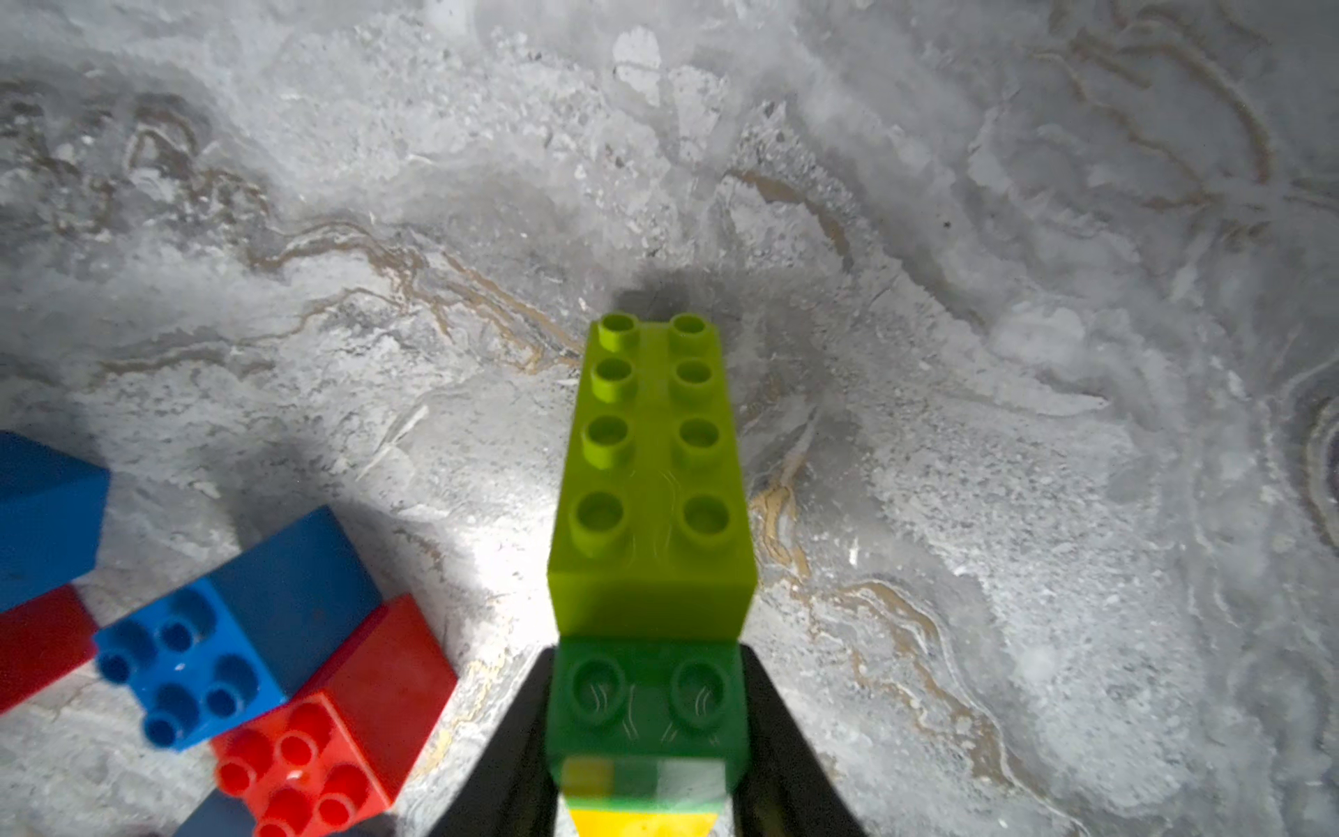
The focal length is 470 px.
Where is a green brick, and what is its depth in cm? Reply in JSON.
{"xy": [653, 573], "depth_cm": 6.9}
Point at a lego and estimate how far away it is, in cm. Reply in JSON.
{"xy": [216, 652], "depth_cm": 10.2}
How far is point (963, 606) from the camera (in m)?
0.139
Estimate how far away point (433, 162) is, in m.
0.120
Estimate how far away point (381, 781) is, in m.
0.108
